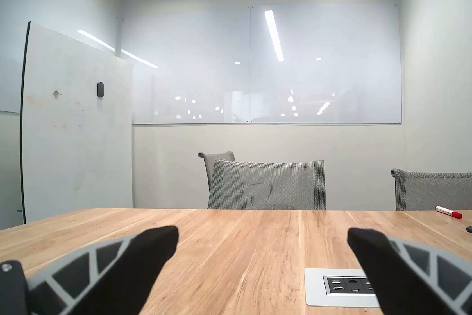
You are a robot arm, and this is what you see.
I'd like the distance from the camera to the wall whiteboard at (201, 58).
274.5 cm

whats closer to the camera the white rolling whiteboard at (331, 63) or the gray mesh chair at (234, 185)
the gray mesh chair

